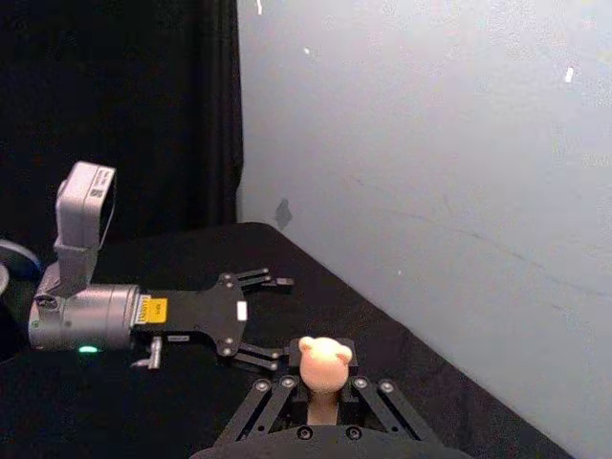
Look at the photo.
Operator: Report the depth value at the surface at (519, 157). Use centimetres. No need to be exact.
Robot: Around 39 centimetres
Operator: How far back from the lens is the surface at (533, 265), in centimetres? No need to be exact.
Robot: Around 40 centimetres
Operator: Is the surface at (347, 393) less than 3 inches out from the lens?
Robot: No
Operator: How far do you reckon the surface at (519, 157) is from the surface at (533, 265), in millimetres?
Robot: Around 115 millimetres
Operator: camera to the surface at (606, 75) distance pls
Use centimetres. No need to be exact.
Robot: Around 32 centimetres
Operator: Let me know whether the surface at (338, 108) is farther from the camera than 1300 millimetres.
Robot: No
